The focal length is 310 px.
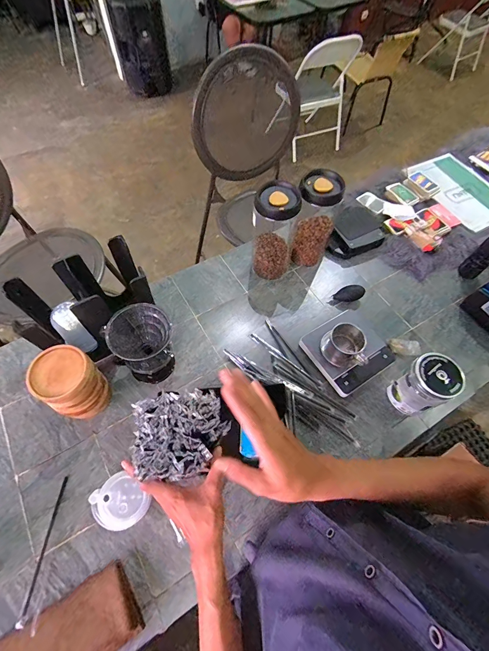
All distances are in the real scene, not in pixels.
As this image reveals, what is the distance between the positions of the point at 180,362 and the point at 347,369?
1.223 ft

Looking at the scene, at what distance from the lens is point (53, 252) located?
4.342ft

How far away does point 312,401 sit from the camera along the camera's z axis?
0.662 meters

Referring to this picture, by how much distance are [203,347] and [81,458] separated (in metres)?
0.330

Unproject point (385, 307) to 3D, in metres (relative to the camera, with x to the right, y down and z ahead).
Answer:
(0.366, -0.048, 0.813)

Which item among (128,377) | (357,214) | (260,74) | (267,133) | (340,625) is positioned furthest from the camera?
(267,133)

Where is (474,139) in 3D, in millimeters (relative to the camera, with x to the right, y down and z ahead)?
(856, -691, 1160)

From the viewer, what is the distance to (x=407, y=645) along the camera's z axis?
0.779 feet

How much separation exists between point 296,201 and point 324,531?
592mm

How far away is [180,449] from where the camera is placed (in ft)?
1.372

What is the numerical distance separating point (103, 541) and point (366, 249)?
910mm

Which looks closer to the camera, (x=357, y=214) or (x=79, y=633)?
(x=79, y=633)

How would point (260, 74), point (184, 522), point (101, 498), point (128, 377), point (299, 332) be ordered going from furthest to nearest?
point (260, 74) → point (299, 332) → point (128, 377) → point (101, 498) → point (184, 522)

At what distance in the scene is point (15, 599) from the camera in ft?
1.661

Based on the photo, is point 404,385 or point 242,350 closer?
point 404,385

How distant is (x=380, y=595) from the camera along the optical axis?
281 millimetres

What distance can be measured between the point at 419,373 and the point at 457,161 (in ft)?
3.155

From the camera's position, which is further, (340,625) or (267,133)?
(267,133)

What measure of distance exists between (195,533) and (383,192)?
3.421ft

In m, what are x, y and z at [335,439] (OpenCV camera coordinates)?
(0.186, 0.233, 0.638)

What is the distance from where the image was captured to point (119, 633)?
47.6 centimetres

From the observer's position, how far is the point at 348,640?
26.7cm

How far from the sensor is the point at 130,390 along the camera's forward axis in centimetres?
67.3
